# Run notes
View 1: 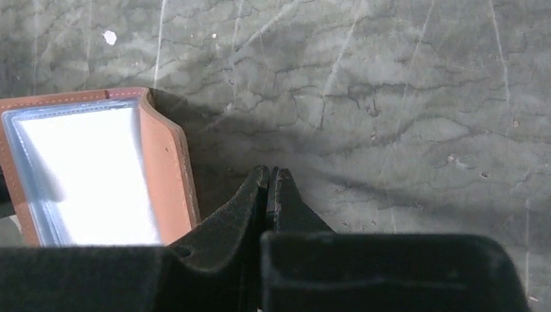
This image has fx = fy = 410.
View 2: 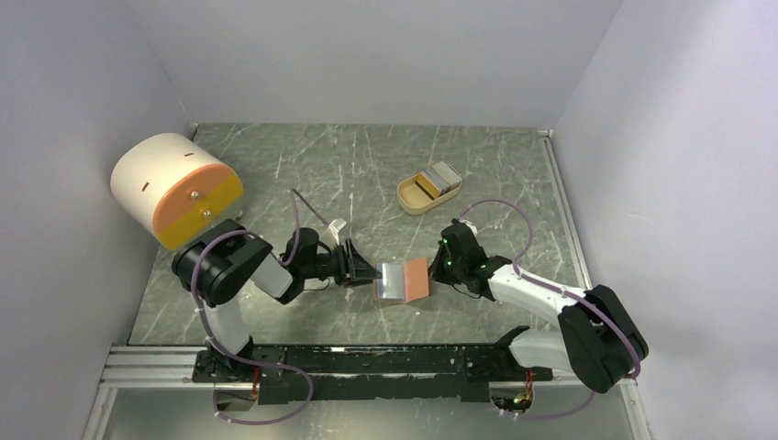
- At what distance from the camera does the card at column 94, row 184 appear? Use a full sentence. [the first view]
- The estimated depth of the card at column 94, row 184 from the camera is 19.6 cm.
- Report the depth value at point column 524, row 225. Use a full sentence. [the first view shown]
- Looking through the camera, point column 524, row 225 is about 13.0 cm away.
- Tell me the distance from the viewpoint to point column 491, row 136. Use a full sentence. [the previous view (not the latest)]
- Along the camera's viewing axis, point column 491, row 136 is 12.4 cm out.
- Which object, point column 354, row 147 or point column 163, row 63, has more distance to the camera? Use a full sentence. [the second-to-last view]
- In terms of distance to the camera, between point column 354, row 147 and point column 163, row 63 the larger belongs to point column 163, row 63.
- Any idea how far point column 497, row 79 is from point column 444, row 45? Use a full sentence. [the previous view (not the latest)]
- Measured point to point, point column 497, row 79 and point column 444, row 45 are 1.8 cm apart.
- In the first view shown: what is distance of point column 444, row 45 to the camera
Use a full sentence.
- Point column 444, row 45 has a depth from the camera of 12.1 cm.
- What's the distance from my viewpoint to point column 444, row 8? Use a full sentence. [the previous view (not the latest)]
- Judging by eye, point column 444, row 8 is 11.7 cm from the camera.
